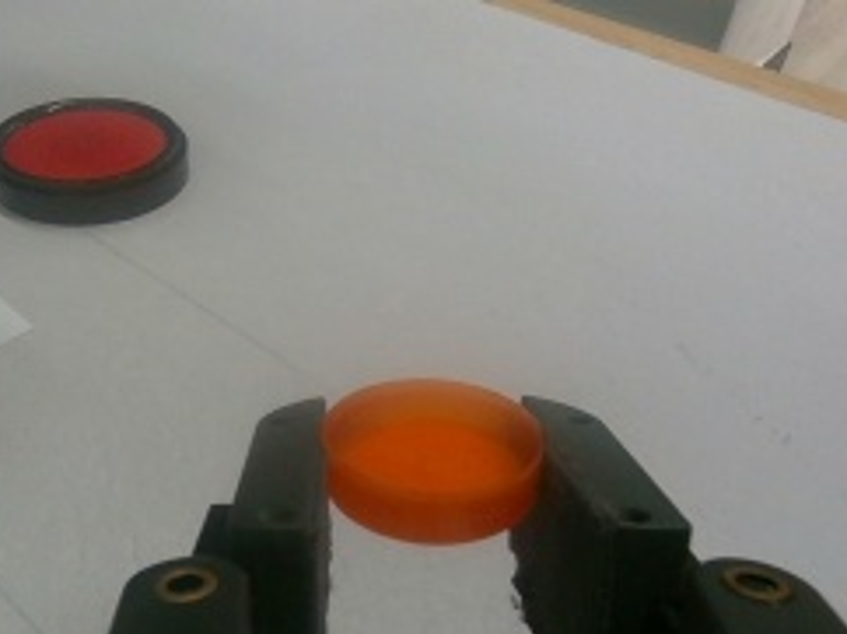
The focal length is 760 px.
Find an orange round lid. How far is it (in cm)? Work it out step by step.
Position in the image: (432, 443)
Opposite edges: (330, 460), (540, 460)
Apparent span = 540 - 330 = 210 px
True span ~ 2.2 cm
Depth = focal length * true span / apparent span = 760 * 2.2 / 210 = 8.0 cm
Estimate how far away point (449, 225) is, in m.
0.264
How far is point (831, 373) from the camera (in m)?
0.221
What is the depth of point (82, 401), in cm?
19.5
